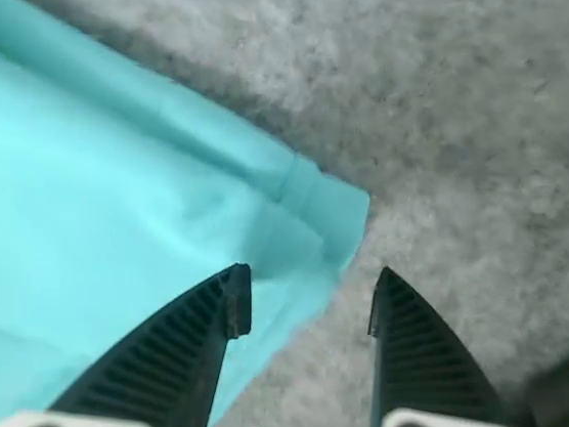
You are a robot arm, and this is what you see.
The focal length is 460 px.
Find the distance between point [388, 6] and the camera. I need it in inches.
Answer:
5.1 inches
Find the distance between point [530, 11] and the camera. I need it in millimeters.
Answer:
128 millimeters
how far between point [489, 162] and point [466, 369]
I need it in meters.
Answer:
0.078 meters
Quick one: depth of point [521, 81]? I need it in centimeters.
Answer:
13.6 centimeters
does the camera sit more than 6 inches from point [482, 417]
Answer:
No
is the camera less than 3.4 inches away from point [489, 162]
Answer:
No
